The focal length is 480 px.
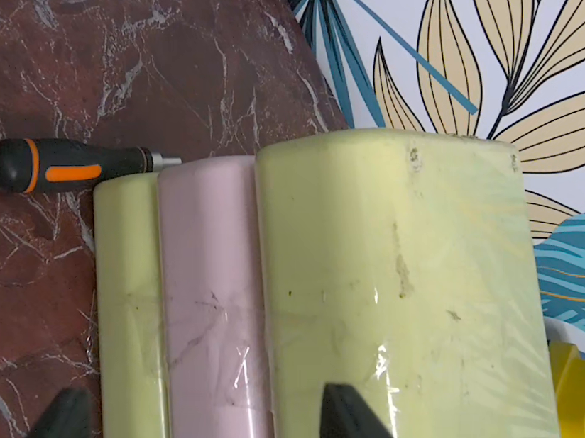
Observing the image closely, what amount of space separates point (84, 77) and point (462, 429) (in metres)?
0.305

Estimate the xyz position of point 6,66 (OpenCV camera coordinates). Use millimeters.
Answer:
(-195, -96, 285)

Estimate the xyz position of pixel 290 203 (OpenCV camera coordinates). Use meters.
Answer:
(-0.003, -0.007, 0.213)

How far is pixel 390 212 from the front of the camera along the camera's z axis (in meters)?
0.200

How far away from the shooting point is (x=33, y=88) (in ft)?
0.983

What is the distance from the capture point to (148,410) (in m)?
0.288

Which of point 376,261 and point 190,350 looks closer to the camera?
point 376,261

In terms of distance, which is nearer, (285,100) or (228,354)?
(228,354)

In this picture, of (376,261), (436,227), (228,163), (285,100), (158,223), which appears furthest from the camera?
(285,100)

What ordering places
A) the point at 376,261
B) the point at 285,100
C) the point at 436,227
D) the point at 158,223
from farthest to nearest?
1. the point at 285,100
2. the point at 158,223
3. the point at 436,227
4. the point at 376,261

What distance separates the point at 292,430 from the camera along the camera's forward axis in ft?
0.727

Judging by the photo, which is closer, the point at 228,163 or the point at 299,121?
the point at 228,163

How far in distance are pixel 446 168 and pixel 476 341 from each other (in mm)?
74

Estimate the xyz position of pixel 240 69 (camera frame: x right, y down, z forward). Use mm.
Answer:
(-55, -145, 474)

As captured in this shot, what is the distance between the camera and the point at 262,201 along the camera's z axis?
22.4 centimetres

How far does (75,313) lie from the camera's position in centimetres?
32.3

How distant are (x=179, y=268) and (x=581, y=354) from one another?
2.214 ft

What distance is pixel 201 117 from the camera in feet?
1.401

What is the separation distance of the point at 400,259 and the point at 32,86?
262 mm

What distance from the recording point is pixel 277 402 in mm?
227

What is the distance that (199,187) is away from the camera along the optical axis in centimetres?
24.7

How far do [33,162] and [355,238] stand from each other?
196mm

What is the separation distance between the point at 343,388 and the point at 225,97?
38.8cm
